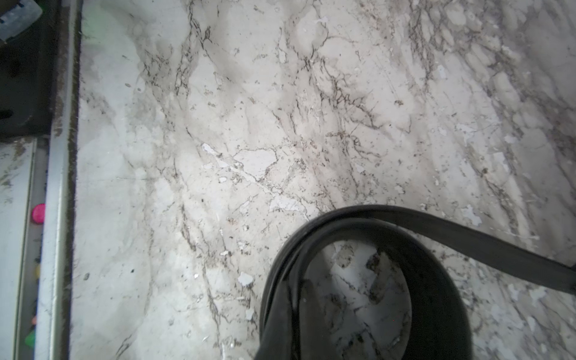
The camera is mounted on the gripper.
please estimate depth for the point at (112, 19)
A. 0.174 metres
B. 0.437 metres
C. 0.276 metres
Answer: A
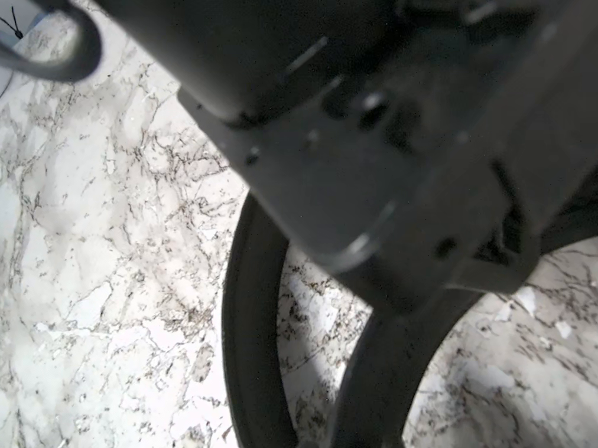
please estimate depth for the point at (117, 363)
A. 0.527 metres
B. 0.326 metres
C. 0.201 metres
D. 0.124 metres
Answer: C
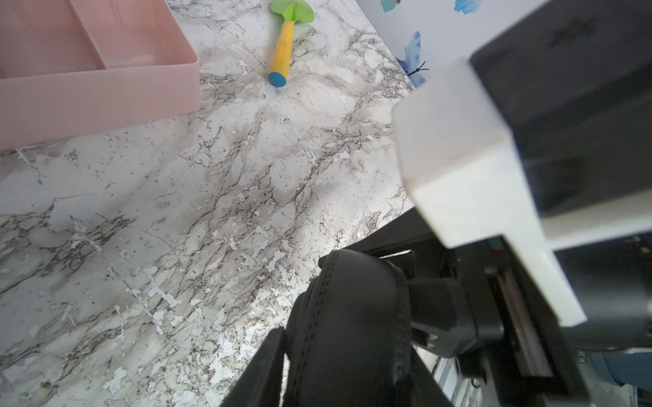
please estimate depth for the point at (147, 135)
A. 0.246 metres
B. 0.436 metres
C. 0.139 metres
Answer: A
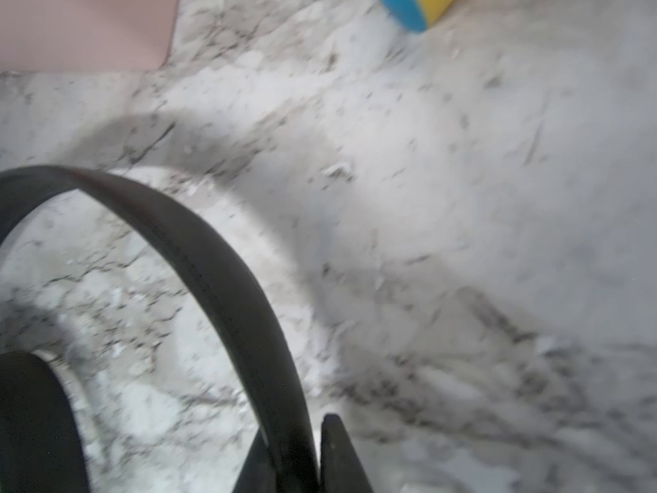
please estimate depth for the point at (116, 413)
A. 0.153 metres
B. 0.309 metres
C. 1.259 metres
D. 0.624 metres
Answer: A
